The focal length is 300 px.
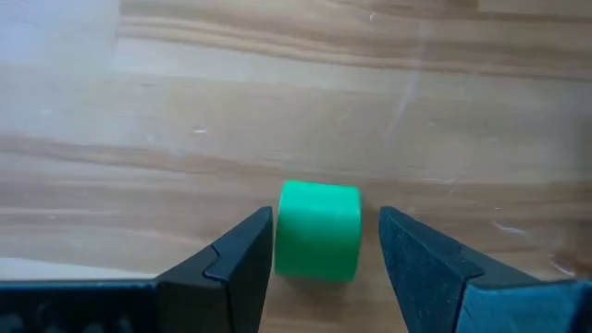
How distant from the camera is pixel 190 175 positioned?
0.136 meters

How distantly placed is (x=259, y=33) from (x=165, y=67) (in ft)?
0.157

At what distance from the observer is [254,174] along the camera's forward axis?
13.5cm

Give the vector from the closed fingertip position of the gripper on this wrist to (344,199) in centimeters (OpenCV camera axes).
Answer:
(0.6, -0.6, 0.6)

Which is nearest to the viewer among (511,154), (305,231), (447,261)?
(447,261)

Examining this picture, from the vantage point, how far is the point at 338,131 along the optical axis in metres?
0.135

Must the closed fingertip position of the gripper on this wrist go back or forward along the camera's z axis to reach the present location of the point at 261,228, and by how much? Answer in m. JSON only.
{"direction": "back", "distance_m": 0.024}

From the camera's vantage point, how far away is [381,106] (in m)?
0.136

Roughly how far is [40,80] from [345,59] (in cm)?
14.8

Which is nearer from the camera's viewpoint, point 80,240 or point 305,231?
point 305,231

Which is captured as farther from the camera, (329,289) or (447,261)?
(329,289)

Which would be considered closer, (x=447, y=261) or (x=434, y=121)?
(x=447, y=261)

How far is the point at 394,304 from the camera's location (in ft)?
0.412

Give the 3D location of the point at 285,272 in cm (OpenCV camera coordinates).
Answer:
(-0.7, 4.1, 11.6)

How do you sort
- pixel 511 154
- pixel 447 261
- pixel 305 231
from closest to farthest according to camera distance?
pixel 447 261 → pixel 305 231 → pixel 511 154

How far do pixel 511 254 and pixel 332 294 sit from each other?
0.077 meters

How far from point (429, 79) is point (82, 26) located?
6.71 inches

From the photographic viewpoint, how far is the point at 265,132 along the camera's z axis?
5.38 inches

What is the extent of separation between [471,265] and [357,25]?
0.385 feet

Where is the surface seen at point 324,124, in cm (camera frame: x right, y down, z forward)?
(1.0, -1.9, 13.6)

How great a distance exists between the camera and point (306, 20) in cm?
14.3

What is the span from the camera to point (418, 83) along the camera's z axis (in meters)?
0.136

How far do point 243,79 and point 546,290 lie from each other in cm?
13.0

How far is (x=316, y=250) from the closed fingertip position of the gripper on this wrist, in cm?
1.3

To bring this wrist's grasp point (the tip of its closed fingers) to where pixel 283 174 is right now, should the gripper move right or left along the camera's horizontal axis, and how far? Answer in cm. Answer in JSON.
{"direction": "left", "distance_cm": 1.9}

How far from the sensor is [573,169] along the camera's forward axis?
0.129 metres

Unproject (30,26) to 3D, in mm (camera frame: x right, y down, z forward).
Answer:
(-136, -70, 149)
